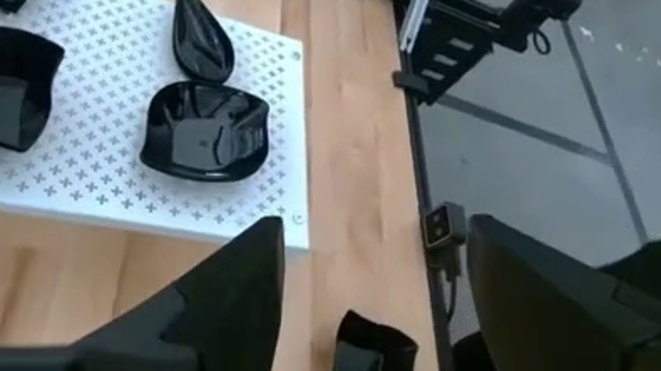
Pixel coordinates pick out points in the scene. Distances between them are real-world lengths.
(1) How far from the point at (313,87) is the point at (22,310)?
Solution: The straight-line distance between the point at (22,310) and the point at (313,87) is 41.2 centimeters.
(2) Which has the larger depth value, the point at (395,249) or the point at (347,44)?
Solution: For the point at (395,249) versus the point at (347,44), the deeper object is the point at (347,44).
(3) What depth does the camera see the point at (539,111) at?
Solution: The distance between the lens and the point at (539,111) is 248.0 centimeters.
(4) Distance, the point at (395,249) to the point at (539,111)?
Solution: The distance from the point at (395,249) to the point at (539,111) is 209.5 centimeters.
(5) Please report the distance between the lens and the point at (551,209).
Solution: From the lens, the point at (551,209) is about 216.6 centimeters away.
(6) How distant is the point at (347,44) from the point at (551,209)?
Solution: The vector from the point at (551,209) to the point at (347,44) has a length of 166.6 centimeters.
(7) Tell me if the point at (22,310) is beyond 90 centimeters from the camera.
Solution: no
